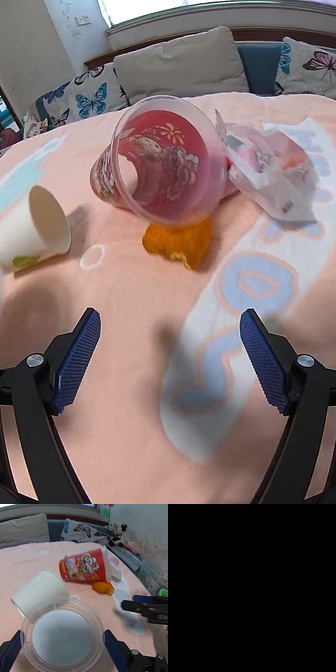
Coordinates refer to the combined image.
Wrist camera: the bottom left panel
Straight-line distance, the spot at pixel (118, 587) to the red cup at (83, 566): one hundred forty-one millimetres.
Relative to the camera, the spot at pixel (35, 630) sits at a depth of one hundred six millimetres.
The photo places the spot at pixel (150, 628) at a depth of two hundred eighteen millimetres.
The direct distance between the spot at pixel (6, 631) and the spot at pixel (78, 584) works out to two hundred one millimetres.
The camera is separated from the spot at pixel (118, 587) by three hundred eight millimetres.
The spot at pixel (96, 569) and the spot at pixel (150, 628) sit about two hundred three millimetres from each other.
